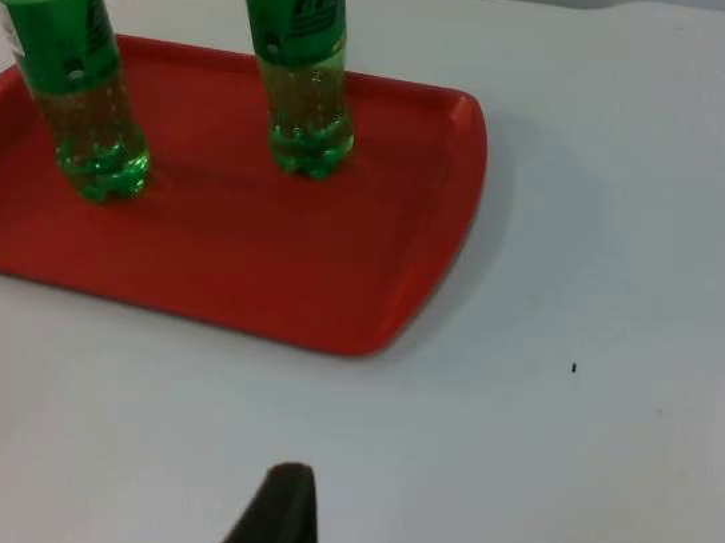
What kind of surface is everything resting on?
A plain, whitish flat surface.
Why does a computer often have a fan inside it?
The fan moves air through the computer to keep its parts from overheating.
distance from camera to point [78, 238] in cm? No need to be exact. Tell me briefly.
Estimated at 54 cm.
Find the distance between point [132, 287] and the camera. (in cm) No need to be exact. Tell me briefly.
Somewhere near 51 cm.
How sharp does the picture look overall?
Slightly soft and a bit grainy.
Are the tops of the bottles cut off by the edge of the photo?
Yes, the tops of both bottles are out of view.
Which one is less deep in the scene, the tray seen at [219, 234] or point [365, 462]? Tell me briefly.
point [365, 462]
